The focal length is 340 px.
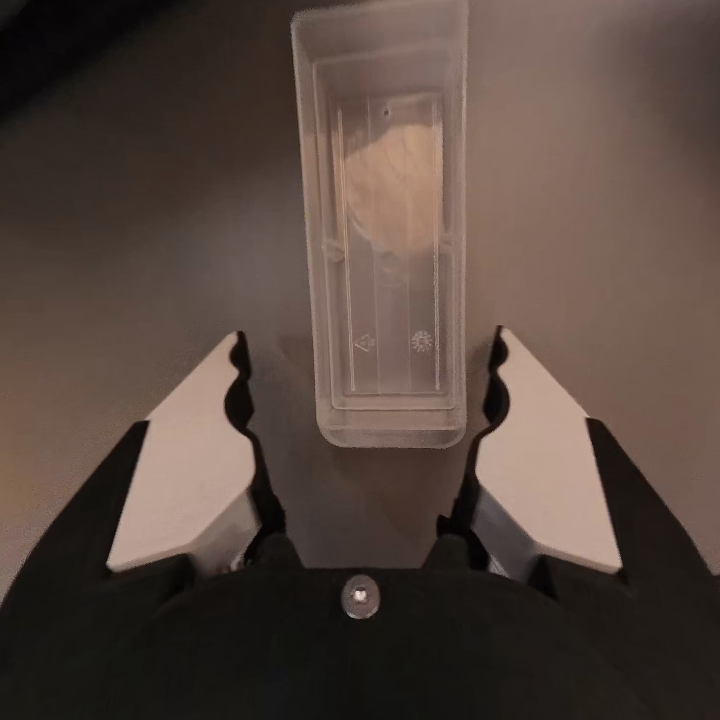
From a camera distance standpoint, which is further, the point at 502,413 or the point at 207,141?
the point at 207,141

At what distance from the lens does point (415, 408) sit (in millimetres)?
162

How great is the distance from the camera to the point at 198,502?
0.069 metres

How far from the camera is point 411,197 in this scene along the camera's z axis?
0.150 meters

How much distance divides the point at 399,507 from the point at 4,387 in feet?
0.741

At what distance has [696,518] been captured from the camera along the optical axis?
0.153 meters

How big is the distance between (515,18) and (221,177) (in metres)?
0.139

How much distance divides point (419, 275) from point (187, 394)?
10.6 centimetres

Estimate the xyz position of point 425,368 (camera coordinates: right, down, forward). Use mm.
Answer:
(31, 4, 161)

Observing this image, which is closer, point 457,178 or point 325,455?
point 457,178

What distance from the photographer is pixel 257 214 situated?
16.2 cm

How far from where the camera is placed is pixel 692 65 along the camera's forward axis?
127 mm

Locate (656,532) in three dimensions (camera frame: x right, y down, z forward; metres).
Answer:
(0.053, 0.031, 0.060)

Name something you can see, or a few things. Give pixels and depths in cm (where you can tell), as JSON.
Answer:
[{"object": "clear plastic drawer", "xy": [387, 231]}, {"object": "grey table", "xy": [139, 236], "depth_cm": 17.2}]

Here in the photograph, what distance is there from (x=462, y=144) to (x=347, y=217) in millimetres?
56

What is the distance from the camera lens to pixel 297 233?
0.160 meters

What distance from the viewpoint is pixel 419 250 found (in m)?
0.153

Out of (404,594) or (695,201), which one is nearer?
(404,594)
